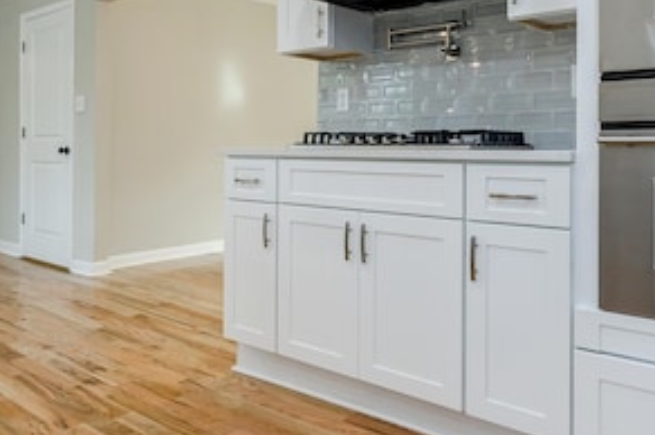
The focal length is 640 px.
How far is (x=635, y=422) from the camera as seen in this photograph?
1736 mm

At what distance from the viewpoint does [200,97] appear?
545cm

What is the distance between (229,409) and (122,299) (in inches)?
72.2

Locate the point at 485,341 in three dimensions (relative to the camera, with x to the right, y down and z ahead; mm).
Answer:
(465, 360, 2011)

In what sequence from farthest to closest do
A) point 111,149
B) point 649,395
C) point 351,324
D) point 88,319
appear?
point 111,149 → point 88,319 → point 351,324 → point 649,395

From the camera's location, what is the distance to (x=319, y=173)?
2392 mm

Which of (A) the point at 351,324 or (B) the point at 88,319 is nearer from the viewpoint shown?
(A) the point at 351,324

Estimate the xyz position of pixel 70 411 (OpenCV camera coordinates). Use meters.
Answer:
(-0.94, 0.69, 2.35)

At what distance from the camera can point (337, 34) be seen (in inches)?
107

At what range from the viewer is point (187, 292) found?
4.21 meters

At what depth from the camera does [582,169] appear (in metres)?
1.79

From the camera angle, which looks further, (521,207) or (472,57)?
(472,57)

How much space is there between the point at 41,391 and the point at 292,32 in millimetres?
1799

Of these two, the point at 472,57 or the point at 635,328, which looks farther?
the point at 472,57

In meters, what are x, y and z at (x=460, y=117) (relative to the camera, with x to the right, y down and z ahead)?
(0.54, -0.42, 2.64)

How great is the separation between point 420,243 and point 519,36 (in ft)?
3.13

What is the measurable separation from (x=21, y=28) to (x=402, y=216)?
15.2 feet

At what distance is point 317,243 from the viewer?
241cm

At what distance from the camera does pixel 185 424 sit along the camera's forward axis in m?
2.27

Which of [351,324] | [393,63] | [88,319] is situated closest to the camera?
[351,324]

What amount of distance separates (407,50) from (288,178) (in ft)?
2.71

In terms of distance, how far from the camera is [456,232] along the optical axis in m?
2.05

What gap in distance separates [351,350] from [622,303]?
94 centimetres
